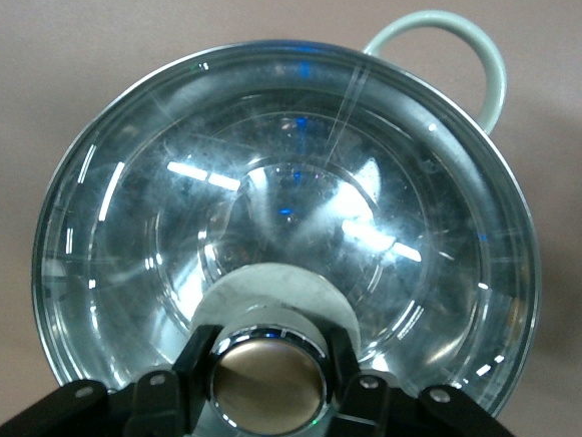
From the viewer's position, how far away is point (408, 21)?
0.169m

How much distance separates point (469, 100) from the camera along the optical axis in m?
0.289

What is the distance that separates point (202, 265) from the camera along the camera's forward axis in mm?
243

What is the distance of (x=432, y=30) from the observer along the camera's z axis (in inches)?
11.01

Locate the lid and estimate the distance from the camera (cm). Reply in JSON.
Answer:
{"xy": [274, 190], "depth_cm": 24.3}

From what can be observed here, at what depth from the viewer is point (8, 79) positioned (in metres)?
0.297

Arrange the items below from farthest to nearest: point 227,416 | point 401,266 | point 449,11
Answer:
point 449,11 > point 401,266 > point 227,416

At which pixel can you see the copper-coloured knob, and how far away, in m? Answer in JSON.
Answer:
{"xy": [267, 389], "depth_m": 0.131}

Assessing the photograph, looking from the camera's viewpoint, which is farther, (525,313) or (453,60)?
(453,60)

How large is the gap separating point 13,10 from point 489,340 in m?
0.385

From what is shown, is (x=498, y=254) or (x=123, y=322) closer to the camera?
(x=498, y=254)

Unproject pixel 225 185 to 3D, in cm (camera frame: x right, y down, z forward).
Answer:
(-3.9, -2.0, 23.4)

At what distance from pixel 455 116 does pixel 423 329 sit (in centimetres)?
11.6

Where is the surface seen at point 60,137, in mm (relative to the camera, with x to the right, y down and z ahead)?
(-181, -63, 305)

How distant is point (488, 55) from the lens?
0.551ft

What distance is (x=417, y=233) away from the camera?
8.62 inches

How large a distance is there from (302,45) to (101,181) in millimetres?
117

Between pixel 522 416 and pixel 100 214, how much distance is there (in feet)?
1.245

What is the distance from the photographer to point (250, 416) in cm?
13.4
